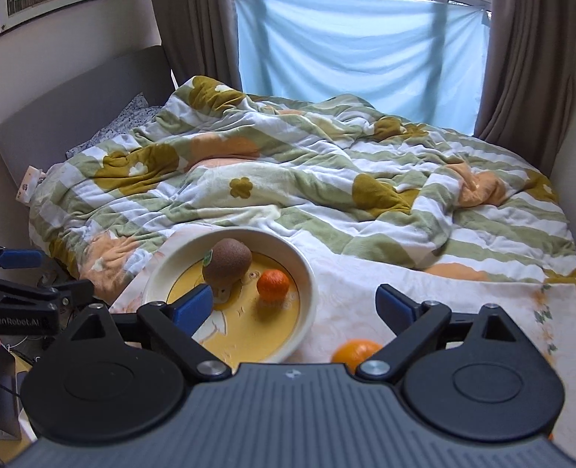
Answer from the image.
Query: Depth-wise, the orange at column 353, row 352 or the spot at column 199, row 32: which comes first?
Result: The orange at column 353, row 352 is the nearer one.
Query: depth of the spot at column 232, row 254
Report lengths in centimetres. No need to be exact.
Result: Roughly 31 centimetres from the viewpoint.
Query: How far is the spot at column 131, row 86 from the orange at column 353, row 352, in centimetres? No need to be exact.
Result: 150 centimetres or so.
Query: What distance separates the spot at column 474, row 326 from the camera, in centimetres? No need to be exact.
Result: It's roughly 7 centimetres from the lens.
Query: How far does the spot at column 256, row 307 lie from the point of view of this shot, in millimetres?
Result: 303 millimetres or so.
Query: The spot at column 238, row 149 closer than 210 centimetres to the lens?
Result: yep
